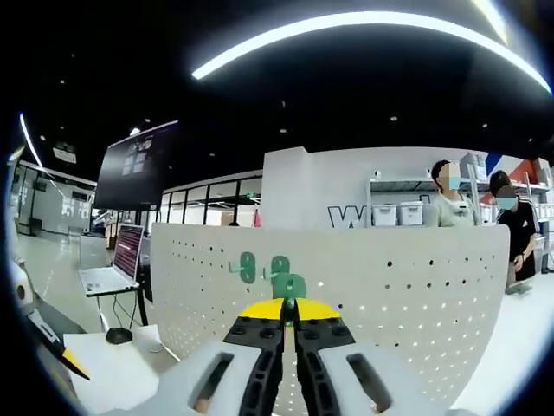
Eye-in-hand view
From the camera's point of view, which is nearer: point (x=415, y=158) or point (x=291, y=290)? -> I'd say point (x=291, y=290).
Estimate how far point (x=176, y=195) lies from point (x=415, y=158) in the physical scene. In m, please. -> ~6.28 meters
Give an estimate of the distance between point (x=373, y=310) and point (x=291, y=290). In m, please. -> About 0.12 meters, straight-line.
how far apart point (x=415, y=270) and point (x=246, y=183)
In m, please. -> Approximately 4.21 meters.
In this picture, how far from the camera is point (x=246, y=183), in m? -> It's 4.15 meters away.
